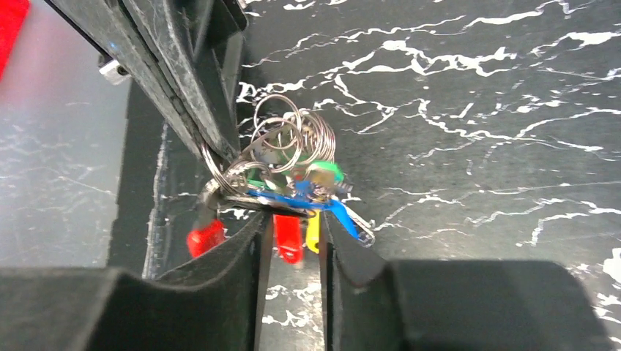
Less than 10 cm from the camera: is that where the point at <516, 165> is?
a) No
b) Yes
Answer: a
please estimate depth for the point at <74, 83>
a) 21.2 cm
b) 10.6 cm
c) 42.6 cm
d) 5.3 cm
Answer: c
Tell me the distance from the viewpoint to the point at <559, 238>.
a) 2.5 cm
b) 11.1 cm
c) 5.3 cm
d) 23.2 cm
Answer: d
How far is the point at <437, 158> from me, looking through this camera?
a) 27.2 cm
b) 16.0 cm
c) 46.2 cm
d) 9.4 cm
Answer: a
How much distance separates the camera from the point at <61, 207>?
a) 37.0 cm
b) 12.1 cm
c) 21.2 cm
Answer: a
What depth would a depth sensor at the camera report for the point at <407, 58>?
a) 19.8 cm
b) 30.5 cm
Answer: b
